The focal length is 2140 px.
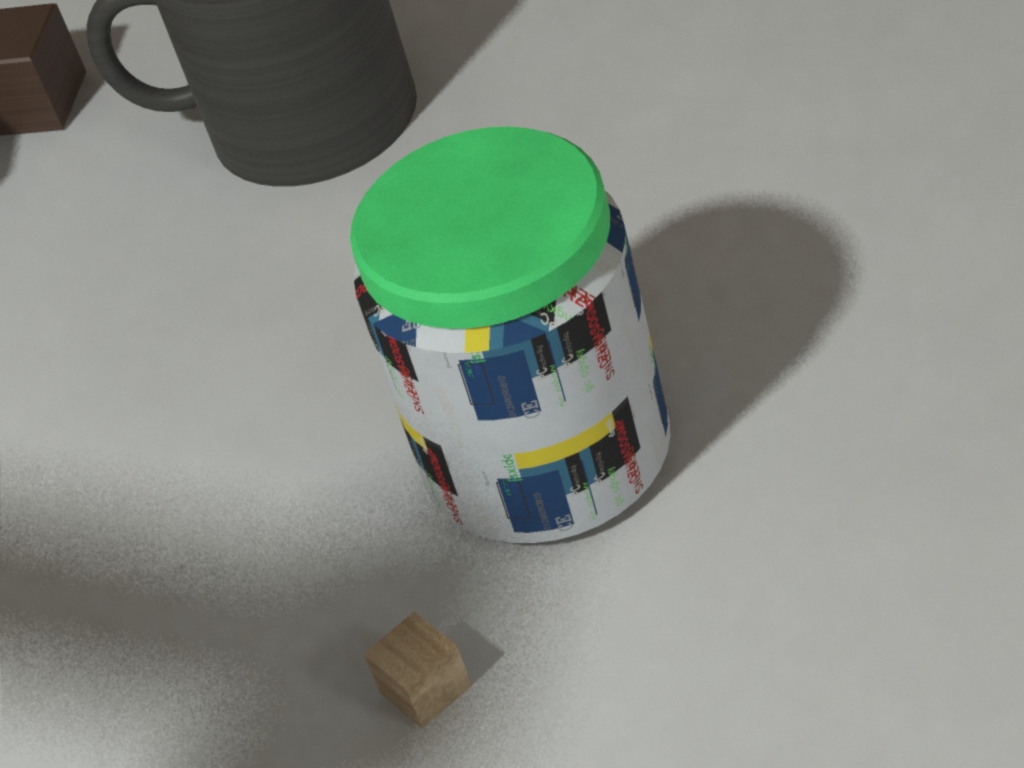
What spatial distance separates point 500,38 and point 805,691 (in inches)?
14.86

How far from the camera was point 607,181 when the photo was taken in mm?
850

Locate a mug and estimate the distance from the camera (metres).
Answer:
(277, 81), 0.851 metres

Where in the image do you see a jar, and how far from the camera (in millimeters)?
[511,333], 653 millimeters

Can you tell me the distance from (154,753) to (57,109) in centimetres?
35.7

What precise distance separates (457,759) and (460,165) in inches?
7.43

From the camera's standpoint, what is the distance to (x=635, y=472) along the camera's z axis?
2.348ft

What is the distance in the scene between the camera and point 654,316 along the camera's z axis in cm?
79.1

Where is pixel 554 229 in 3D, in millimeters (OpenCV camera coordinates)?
(13, -47, 656)

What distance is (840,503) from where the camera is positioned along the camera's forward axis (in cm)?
71.1

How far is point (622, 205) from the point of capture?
83.8cm

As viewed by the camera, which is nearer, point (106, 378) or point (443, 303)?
point (443, 303)

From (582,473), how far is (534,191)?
0.313 ft

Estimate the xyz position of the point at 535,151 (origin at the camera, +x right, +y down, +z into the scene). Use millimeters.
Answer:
(8, -74, 684)

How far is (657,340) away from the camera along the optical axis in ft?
2.57

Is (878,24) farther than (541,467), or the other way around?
(878,24)

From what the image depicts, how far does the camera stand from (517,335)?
65.3 cm

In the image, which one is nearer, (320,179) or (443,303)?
(443,303)

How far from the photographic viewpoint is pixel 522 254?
651 mm
